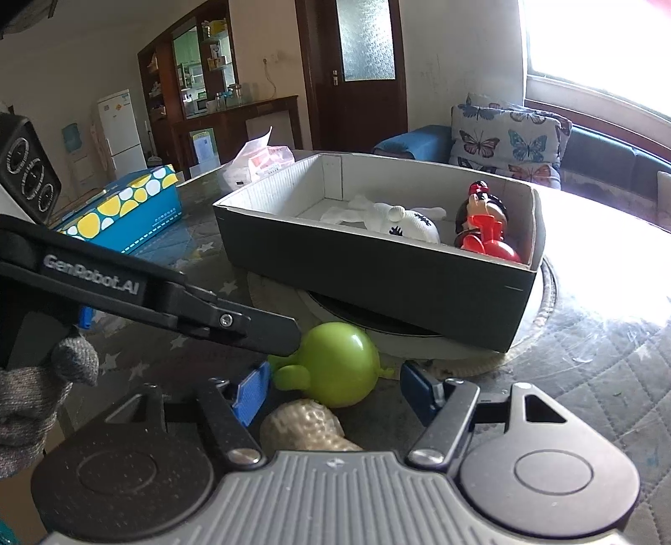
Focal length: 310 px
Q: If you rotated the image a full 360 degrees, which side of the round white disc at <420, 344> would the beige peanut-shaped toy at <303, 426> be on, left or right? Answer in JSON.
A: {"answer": "left"}
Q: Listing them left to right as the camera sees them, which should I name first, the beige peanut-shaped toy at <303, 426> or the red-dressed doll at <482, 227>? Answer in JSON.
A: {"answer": "the beige peanut-shaped toy"}
